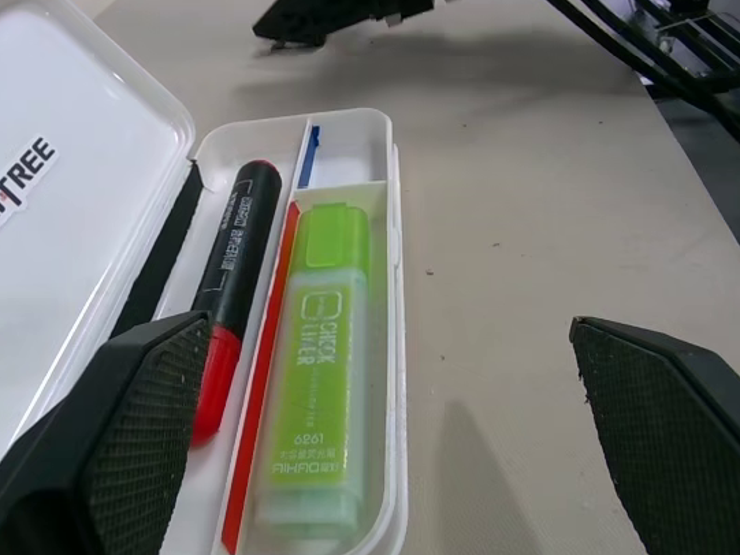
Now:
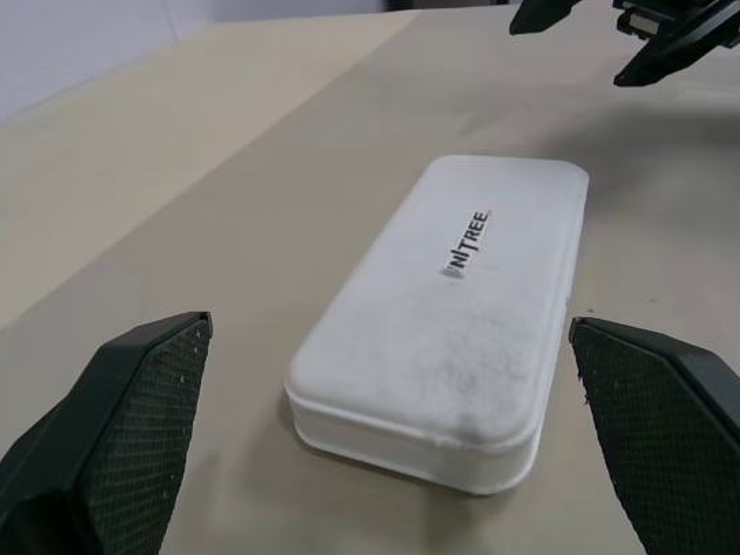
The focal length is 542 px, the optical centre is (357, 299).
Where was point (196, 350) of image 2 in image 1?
on the gripper
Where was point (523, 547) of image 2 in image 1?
out of view
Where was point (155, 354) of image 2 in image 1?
on the gripper
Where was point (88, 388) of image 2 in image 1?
on the gripper
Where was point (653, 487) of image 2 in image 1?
on the gripper
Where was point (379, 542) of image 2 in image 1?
out of view
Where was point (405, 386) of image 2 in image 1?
hidden
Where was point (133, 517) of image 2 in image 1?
on the gripper
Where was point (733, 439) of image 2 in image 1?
on the gripper
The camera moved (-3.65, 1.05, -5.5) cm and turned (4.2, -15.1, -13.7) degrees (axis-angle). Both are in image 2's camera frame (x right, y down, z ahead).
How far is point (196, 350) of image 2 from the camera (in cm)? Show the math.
Match in image 1: it moves with the camera, so can't triangulate
Depth ≈ 9.6 cm
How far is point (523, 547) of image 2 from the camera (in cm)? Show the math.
Match in image 1: out of view, so can't triangulate
Depth ≈ 14.8 cm
